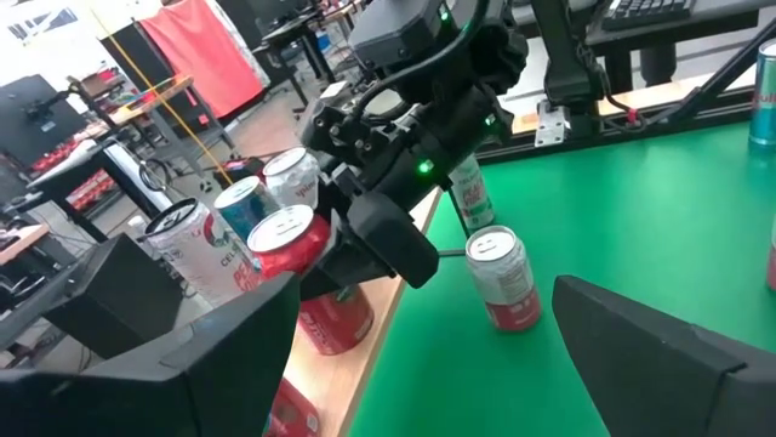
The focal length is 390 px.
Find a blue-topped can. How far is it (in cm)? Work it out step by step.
Pixel: (244, 204)
Opposite edges: (226, 222), (266, 189)
Apparent size = √((266 − 226)² + (222 − 189)²) = 52 px
True size ≈ 5.0 cm
Depth = focal length × true size / apparent size = 390 × 5.0 / 52 = 37.5 cm
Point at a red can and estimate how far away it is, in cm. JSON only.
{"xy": [289, 237], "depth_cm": 29.6}
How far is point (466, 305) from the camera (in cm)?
53.6
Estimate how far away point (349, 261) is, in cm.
27.6
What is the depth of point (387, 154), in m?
0.287
